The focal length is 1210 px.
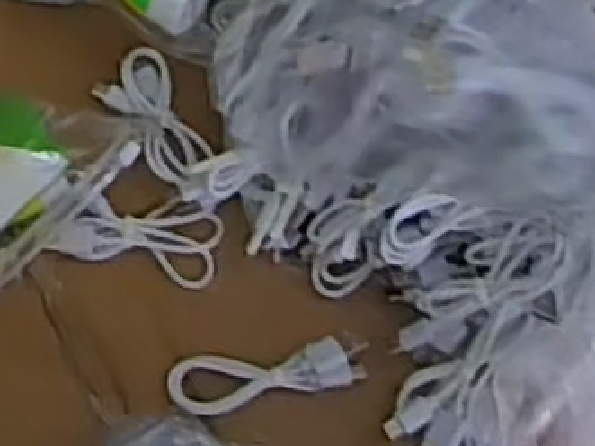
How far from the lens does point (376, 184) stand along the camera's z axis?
0.528 m

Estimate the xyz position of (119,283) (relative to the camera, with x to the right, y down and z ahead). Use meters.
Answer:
(-0.079, 0.027, 0.537)

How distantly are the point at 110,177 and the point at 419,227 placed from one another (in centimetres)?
13.5

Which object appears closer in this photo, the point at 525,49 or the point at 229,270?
the point at 525,49

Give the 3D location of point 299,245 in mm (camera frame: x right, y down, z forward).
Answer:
(0, 10, 536)

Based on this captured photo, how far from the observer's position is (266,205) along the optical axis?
53.4 cm

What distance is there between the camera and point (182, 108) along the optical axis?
56.3 cm

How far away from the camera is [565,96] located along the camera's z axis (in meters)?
0.480

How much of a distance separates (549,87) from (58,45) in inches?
9.09

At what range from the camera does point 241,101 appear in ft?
1.774

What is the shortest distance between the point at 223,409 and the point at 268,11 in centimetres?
17.5

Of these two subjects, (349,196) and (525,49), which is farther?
(349,196)

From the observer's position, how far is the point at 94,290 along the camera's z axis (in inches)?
21.06

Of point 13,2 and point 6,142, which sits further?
point 13,2

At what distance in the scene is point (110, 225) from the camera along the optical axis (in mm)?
536

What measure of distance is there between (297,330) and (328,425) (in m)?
0.042

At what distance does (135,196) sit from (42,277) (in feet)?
0.182

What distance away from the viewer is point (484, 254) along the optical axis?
0.522 m

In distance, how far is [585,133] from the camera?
0.473m

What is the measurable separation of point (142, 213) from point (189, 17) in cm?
9.1

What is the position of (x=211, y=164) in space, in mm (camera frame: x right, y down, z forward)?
(-38, -26, 534)
